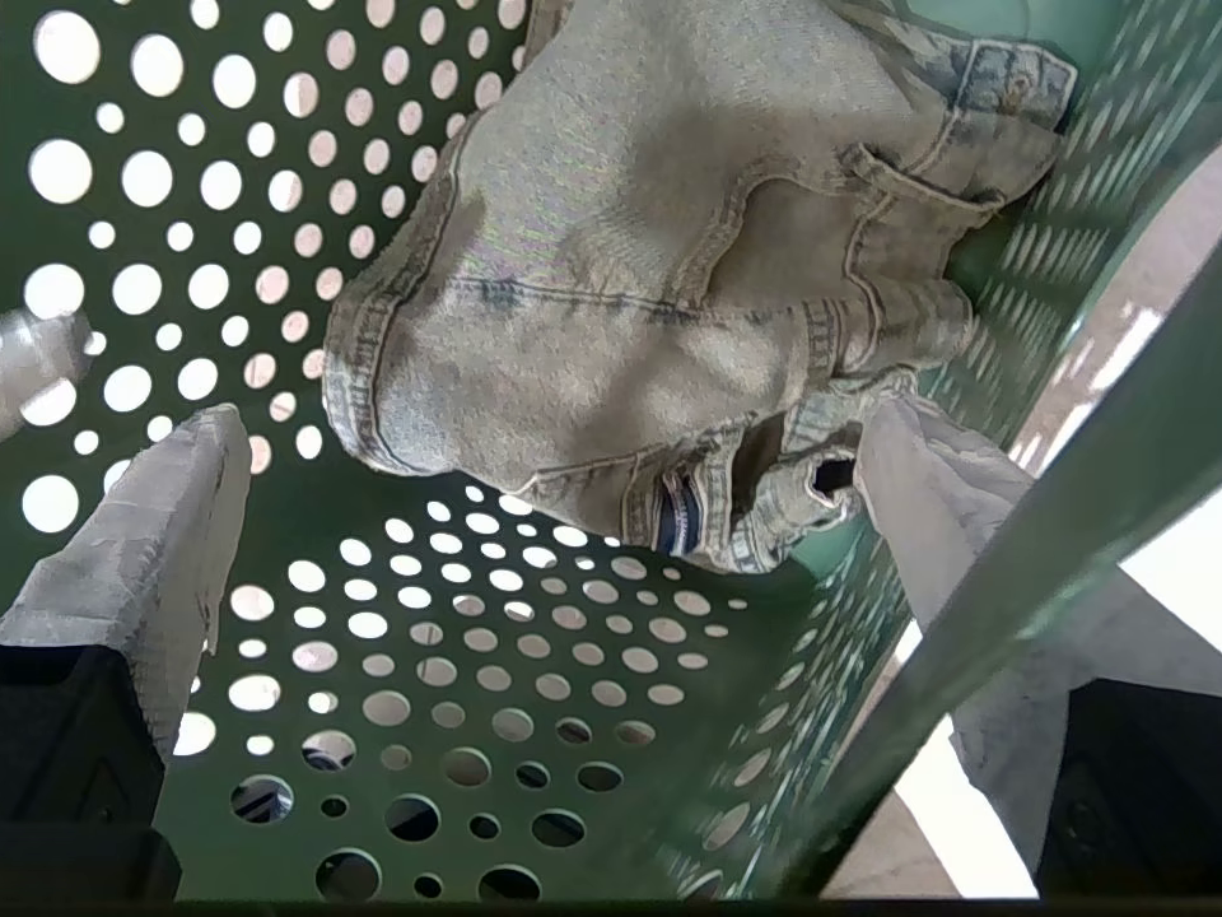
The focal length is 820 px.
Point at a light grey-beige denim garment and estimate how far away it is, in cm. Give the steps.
Position in the image: (639, 313)
Edges: (434, 177), (967, 336)
Size in pixels = sqrt((967 - 434)^2 + (336 - 177)^2) = 556 px
Real size ≈ 22.8 cm
Distance = focal length * real size / size in pixels = 820 * 22.8 / 556 = 33.6 cm
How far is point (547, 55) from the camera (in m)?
0.316
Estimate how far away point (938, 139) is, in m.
0.320
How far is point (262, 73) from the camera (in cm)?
30.8
